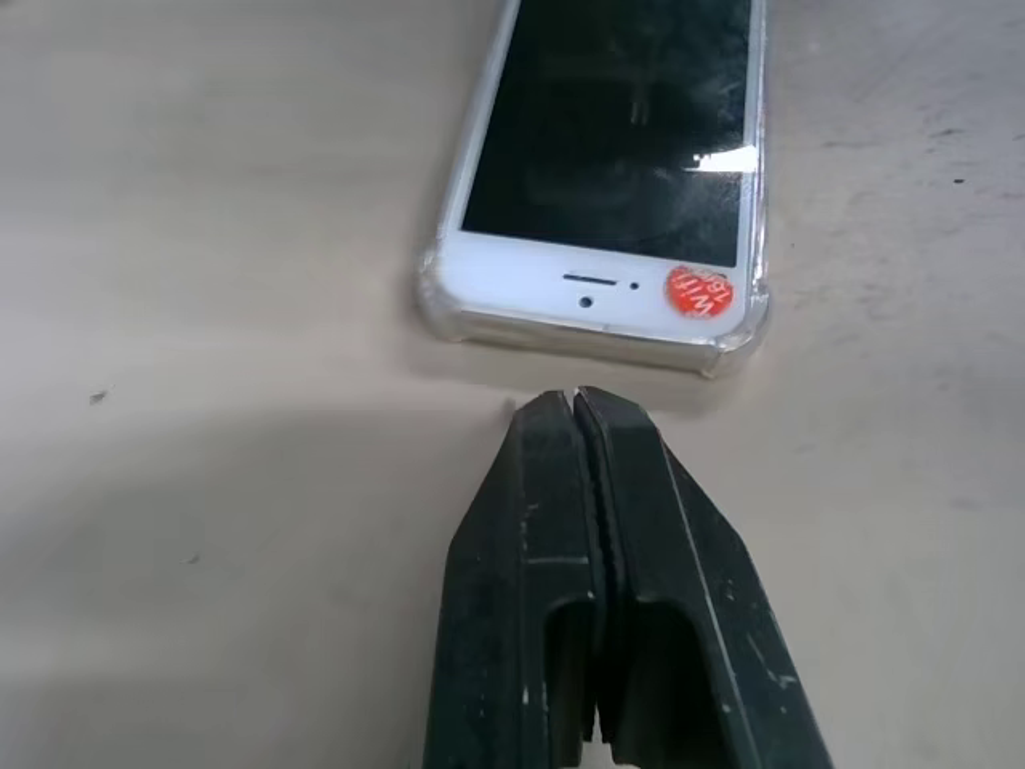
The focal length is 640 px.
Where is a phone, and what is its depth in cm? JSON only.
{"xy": [599, 228], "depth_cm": 11.6}
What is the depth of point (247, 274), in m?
0.123
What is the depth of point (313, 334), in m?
0.117
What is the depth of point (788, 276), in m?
0.118
